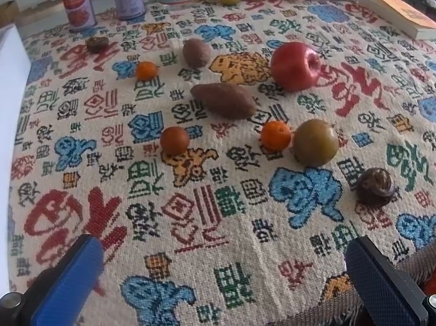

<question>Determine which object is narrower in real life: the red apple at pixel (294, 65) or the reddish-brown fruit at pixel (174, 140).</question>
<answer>reddish-brown fruit</answer>
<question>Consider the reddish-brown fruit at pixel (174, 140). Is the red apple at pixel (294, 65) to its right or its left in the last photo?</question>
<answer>right</answer>
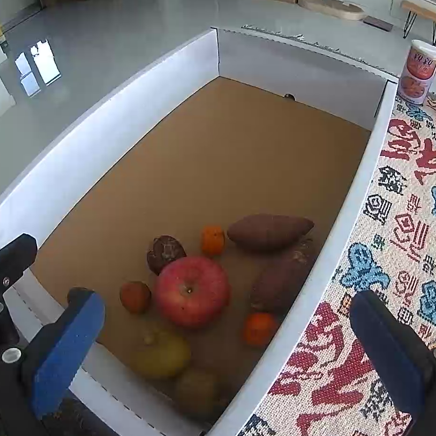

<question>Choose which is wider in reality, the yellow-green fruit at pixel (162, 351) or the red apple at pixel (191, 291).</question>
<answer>red apple</answer>
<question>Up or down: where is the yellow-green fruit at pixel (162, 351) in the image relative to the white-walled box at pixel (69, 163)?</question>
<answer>down</answer>
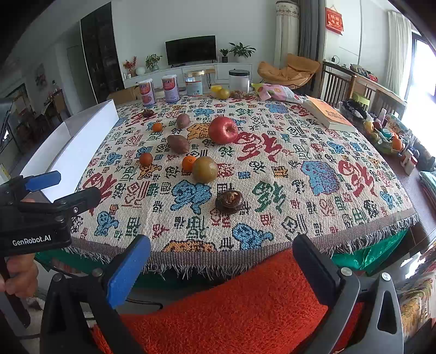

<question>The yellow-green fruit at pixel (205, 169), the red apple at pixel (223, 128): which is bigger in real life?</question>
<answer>red apple</answer>
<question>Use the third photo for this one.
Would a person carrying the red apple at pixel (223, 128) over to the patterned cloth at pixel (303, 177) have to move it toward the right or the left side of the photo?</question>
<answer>right</answer>
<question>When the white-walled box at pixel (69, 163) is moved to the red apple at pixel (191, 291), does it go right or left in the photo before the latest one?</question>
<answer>right</answer>
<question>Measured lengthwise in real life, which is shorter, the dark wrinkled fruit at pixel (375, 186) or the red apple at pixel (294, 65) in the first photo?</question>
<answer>dark wrinkled fruit</answer>
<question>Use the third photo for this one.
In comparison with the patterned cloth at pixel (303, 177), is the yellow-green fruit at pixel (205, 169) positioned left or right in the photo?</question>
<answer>left</answer>
